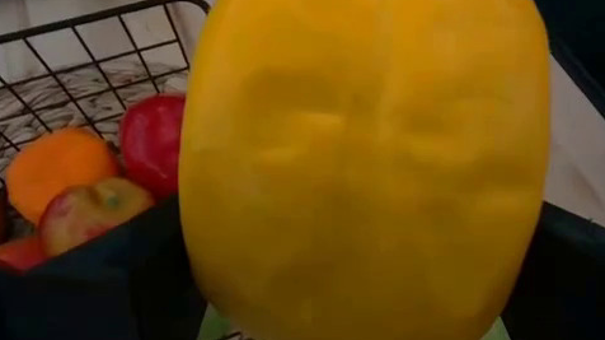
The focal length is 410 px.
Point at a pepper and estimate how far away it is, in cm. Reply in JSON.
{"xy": [369, 138], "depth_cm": 6.7}
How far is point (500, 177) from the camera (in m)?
0.069
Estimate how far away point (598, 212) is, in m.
0.351
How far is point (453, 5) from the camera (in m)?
0.069
